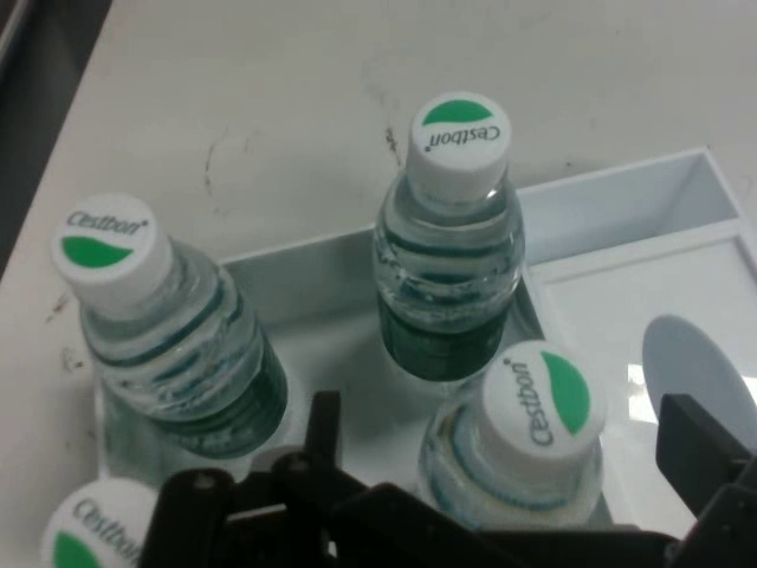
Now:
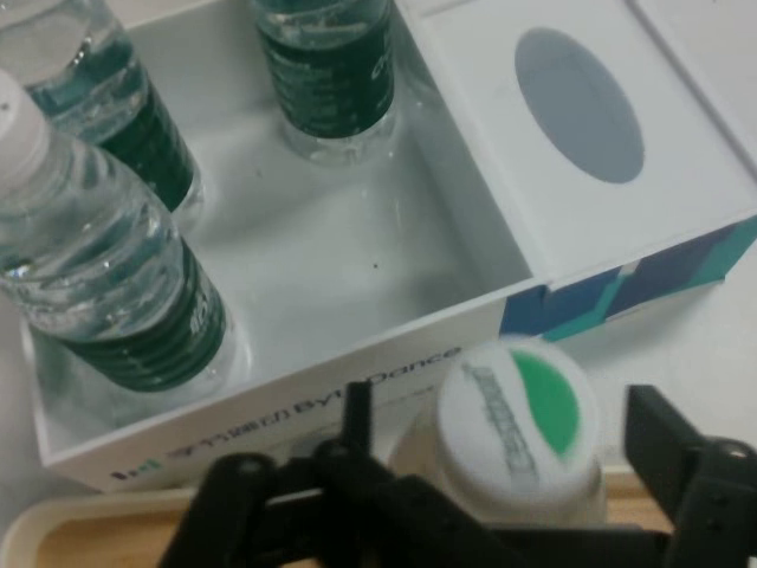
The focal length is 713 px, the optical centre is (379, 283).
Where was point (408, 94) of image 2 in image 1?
[515, 335]
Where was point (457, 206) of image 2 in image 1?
hidden
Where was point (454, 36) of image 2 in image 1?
[578, 311]
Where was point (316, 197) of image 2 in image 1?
[406, 422]
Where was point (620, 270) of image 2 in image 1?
out of view
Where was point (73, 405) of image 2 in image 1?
out of view
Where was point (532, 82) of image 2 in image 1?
[661, 379]
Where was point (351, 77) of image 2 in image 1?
[468, 348]
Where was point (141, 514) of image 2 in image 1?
out of view
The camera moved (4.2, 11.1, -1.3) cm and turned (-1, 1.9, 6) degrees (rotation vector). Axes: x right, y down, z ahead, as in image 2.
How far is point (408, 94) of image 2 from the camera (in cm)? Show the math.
In image 1: (515, 335)
Lens distortion: small
With the camera's turn undone = (515, 335) rotated by (1, -1.9, -6) degrees = (495, 309)
Disparity in y = 309 - 94 = 215 px
Pixels from centre = 309 - 283 = 26 px
Depth = (focal length · move down - pixels from centre · move ahead) / disparity = (713 · 11.1 - 26 · (-1.3)) / 215 = (7914.3 - (-33.8)) / 215 = 7948.1 / 215 = 37.0 cm
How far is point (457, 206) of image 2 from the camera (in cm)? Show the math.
In image 1: hidden, so can't triangulate
Depth by eye ≈ 35.1 cm
